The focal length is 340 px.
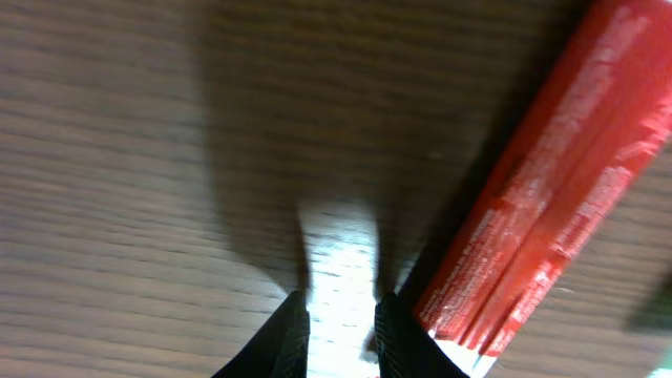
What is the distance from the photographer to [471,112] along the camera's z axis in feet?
0.25

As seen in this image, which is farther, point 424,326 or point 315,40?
point 424,326

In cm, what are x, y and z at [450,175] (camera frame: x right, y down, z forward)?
(2.7, -0.3, 8.1)

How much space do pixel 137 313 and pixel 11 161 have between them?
52 millimetres

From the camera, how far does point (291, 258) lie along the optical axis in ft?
0.30

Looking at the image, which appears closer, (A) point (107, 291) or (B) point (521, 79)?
(B) point (521, 79)

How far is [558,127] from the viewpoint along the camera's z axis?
70mm

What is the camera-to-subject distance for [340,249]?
91 millimetres

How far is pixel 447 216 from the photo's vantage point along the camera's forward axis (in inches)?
3.40

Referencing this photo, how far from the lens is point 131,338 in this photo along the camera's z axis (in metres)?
0.11

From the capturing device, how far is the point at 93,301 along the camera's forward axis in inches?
3.94

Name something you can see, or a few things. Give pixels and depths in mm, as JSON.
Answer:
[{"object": "slim red pack", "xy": [536, 200], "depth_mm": 74}]

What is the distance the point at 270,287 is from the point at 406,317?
1.60 inches

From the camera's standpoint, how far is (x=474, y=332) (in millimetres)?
87

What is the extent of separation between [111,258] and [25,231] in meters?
0.02

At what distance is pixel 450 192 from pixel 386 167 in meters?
0.02

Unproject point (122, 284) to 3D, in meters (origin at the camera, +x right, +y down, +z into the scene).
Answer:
(-0.062, 0.027, 0.097)
